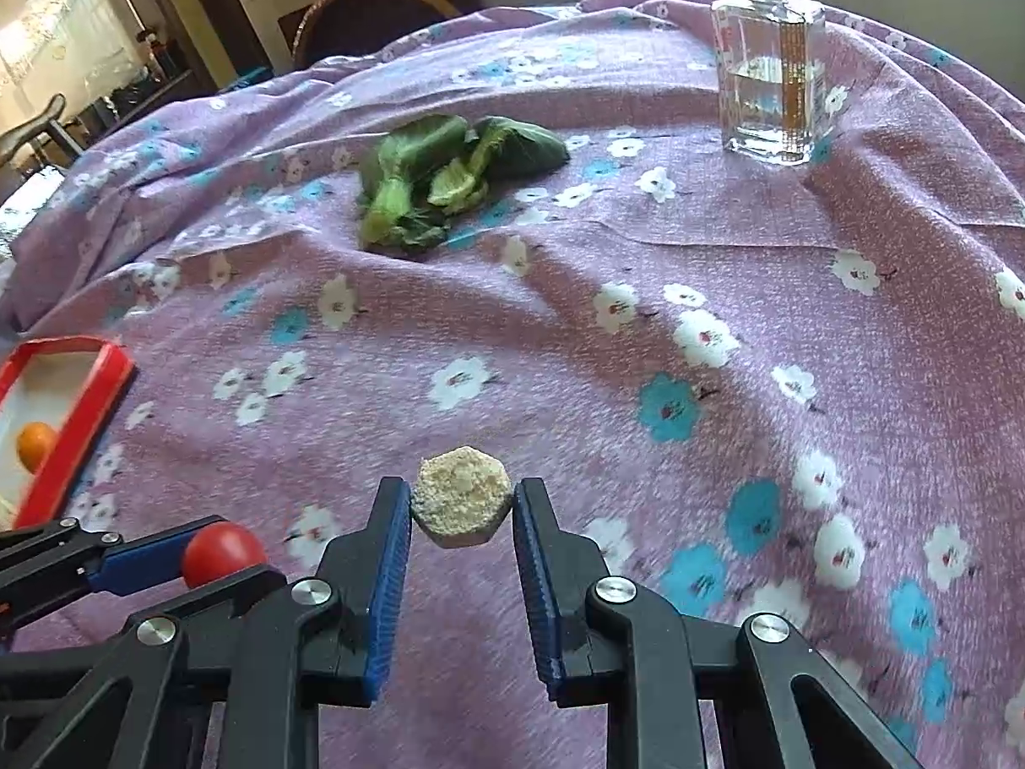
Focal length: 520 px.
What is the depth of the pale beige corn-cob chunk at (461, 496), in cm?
12.5
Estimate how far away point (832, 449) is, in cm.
13.5
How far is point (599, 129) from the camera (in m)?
0.304
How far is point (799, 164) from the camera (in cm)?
21.9
